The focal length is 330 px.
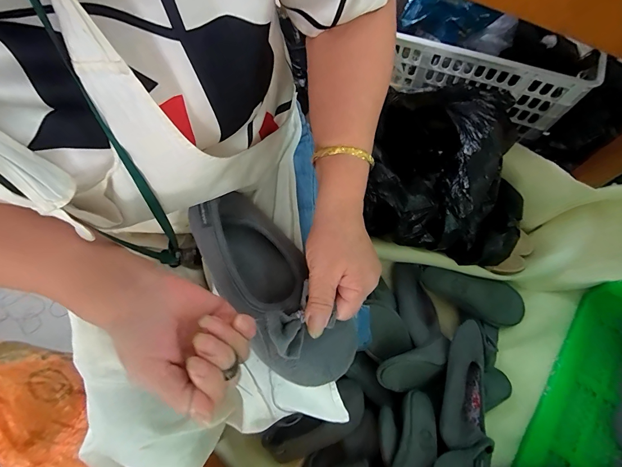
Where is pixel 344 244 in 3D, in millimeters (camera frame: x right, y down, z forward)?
(29, 9, 282)

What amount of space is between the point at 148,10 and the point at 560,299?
969 millimetres

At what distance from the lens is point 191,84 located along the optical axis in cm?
19.8

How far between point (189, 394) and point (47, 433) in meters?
0.410

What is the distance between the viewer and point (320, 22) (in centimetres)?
27.5

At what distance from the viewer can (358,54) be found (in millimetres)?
288

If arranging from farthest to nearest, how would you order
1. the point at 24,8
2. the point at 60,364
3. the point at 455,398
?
the point at 455,398
the point at 60,364
the point at 24,8

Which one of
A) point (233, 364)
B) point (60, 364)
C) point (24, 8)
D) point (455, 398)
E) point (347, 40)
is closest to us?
point (24, 8)

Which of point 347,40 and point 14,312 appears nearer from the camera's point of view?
point 347,40

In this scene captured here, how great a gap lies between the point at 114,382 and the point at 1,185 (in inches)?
9.45

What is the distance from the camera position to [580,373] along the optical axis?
0.743 m

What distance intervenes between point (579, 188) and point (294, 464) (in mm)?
834

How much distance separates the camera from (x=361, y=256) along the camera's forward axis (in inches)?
11.27

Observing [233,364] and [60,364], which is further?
[60,364]

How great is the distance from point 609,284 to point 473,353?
384 mm

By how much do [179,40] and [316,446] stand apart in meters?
0.719

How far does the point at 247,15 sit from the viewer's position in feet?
0.602

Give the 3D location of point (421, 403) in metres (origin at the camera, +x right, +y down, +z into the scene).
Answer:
(0.212, 0.325, 0.625)

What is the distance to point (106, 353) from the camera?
0.348 m

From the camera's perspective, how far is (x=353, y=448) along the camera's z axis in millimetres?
631

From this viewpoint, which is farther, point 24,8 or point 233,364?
point 233,364

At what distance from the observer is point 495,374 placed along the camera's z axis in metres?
0.728

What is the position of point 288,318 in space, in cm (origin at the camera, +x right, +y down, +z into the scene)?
(-2.0, 7.7, 29.6)
